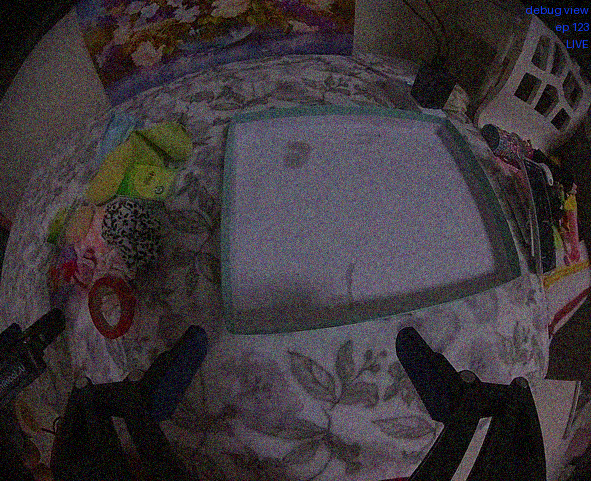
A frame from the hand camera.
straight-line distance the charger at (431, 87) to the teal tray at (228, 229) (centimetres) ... 30.5
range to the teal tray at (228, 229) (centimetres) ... 17.6
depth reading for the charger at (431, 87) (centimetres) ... 19.2
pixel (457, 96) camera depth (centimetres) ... 24.1
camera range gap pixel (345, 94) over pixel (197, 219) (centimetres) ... 6.2
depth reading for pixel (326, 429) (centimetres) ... 14.8
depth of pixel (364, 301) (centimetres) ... 18.0
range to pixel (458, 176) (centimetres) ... 22.1
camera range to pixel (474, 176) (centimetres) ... 20.7
